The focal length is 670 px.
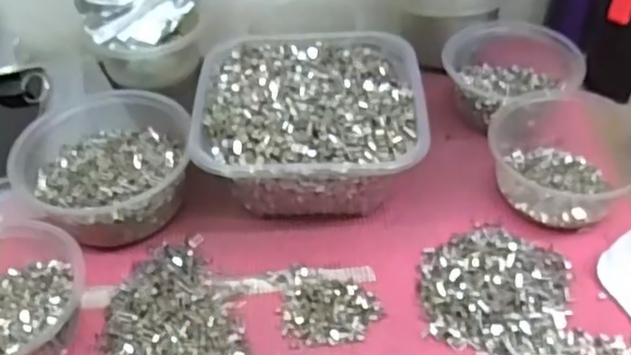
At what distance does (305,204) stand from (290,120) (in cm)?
6.4

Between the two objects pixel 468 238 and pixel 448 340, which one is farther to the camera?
pixel 468 238

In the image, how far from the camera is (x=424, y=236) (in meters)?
0.517

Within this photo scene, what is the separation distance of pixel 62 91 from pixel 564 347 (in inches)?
19.46

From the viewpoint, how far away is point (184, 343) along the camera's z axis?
0.448 m

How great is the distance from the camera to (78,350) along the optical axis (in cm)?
45.3

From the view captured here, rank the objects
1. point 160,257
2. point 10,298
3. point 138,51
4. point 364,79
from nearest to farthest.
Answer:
1. point 10,298
2. point 160,257
3. point 364,79
4. point 138,51

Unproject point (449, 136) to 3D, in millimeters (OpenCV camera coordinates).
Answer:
(117, -36, 593)

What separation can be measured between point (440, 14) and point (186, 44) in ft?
0.785

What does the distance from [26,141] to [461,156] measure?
1.150ft

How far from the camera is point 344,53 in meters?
0.577

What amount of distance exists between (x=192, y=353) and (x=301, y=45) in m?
0.276

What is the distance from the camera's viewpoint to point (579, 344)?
0.440 meters

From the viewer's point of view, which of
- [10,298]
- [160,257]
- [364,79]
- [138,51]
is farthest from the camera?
[138,51]

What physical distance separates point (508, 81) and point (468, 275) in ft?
0.764

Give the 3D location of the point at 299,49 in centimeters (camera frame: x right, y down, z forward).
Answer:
(-1.4, -10.9, 57.8)

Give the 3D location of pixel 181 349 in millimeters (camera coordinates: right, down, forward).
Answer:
(-89, 114, 446)

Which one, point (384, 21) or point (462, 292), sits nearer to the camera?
point (462, 292)

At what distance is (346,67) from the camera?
570 mm

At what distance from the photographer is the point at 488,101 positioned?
1.842ft

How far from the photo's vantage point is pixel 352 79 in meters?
0.565

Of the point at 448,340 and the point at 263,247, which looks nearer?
the point at 448,340

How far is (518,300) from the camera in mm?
458
